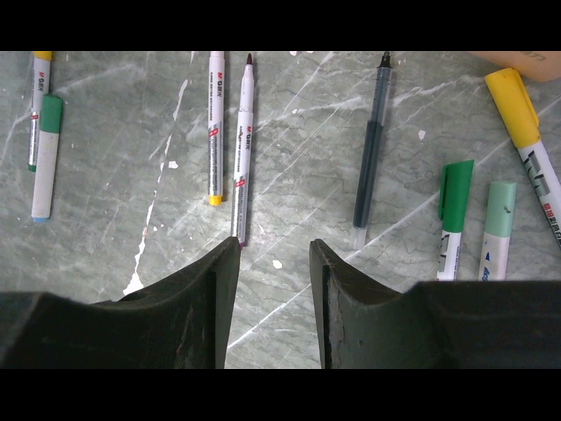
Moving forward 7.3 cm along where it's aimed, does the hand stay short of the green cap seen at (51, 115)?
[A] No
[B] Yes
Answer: [B]
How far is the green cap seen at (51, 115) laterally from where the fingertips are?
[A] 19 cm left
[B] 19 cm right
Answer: [A]
